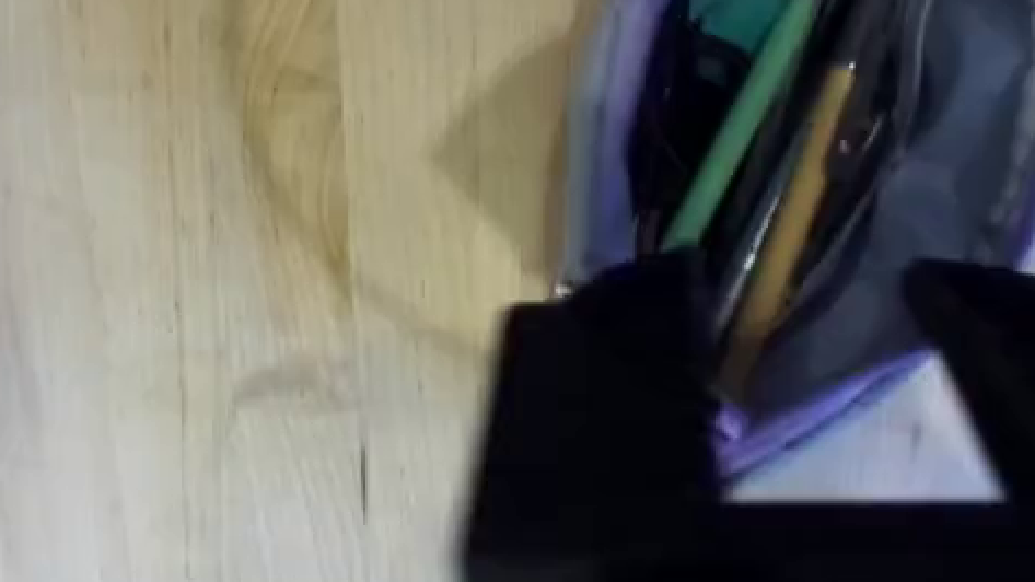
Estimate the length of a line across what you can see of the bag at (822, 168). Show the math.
Actual size ~ 12.0 cm
Endpoints: (576, 87), (1029, 237)
Size in pixels = sqrt((1029 - 576)**2 + (237 - 87)**2) = 477 px
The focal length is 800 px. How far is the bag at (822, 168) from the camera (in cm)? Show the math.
Depth = focal length * actual size / size in pixels = 800 * 12.0 / 477 = 20.1 cm
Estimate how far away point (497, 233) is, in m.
0.28
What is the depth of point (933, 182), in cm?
20.9
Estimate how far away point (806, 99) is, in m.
0.24
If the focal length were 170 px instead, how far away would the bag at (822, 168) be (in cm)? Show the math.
Depth = focal length * actual size / size in pixels = 170 * 12.0 / 477 = 4.3 cm
